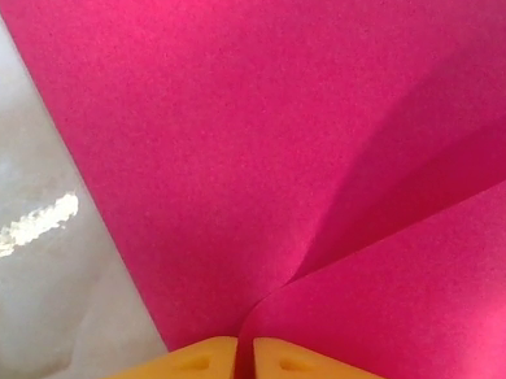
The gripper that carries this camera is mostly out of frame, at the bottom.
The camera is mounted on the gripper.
<question>Determine the axial distance between the fingertips and the paper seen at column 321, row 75. Measure in metres. Number only.</question>
<answer>0.021</answer>
<question>lateral offset of the paper from the end effector's fingertips. Measure in metres.</question>
<answer>0.013 to the right</answer>
